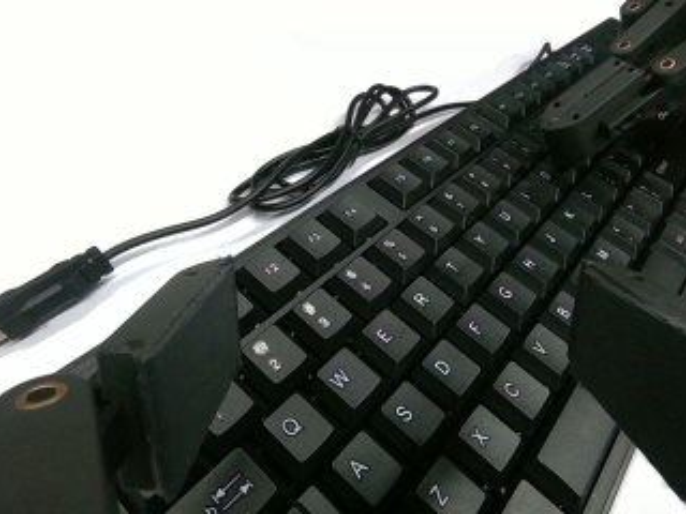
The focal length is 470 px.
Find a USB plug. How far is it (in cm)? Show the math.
Location: (28, 305)
Endpoints: (21, 288), (40, 324)
Span in pixels = sqrt((40 - 21)^2 + (324 - 288)^2) = 41 px
Real span ≈ 1.2 cm
Distance = focal length * real span / span in pixels = 470 * 1.2 / 41 = 13.8 cm
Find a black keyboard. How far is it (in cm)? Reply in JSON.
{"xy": [406, 405], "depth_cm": 12.6}
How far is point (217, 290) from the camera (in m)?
0.086
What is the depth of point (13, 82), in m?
0.219
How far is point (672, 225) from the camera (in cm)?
19.8
